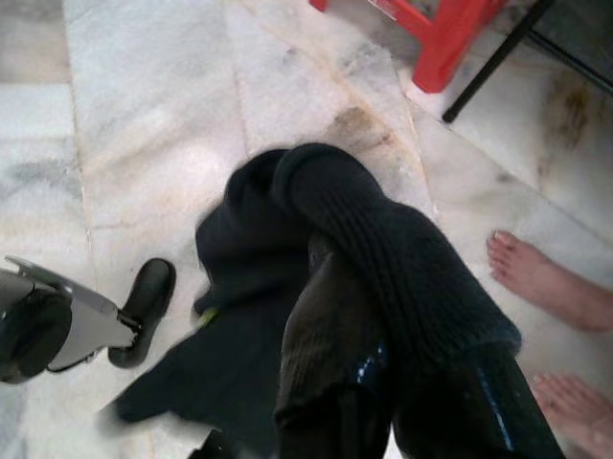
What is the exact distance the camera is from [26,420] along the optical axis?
2.137 feet

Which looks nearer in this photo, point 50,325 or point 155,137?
point 50,325

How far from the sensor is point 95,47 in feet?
2.483

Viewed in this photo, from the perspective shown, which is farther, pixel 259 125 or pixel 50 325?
pixel 259 125

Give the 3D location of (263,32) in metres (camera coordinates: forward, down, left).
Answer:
(0.759, -0.387, 0.084)

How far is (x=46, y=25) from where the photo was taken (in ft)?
2.520

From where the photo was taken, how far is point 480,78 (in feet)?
2.114

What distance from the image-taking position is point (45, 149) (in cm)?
72.1

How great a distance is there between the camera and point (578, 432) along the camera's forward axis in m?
0.573

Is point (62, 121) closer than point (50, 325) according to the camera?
No

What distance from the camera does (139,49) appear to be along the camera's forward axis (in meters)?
0.754

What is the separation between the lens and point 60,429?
0.648m

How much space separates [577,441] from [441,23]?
0.666 m

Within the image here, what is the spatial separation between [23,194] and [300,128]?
526mm

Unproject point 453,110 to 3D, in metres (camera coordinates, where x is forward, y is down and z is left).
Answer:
(0.698, -0.215, -0.267)

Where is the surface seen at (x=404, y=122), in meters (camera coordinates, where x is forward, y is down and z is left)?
(0.726, -0.199, -0.185)

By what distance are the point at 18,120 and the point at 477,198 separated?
877 millimetres

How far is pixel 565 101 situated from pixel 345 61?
0.431m

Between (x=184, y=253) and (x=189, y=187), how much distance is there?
121 millimetres

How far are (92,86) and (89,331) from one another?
512 millimetres

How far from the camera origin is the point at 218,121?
72.6cm
